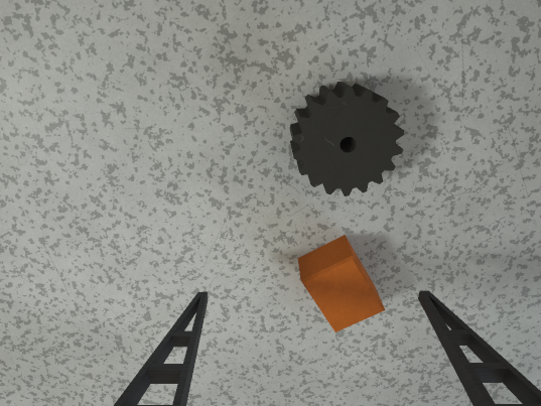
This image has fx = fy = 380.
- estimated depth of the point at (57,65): 147 millimetres.
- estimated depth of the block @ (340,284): 165 millimetres.
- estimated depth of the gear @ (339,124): 137 millimetres.
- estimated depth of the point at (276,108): 155 millimetres.
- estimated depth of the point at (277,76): 150 millimetres.
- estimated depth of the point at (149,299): 193 millimetres.
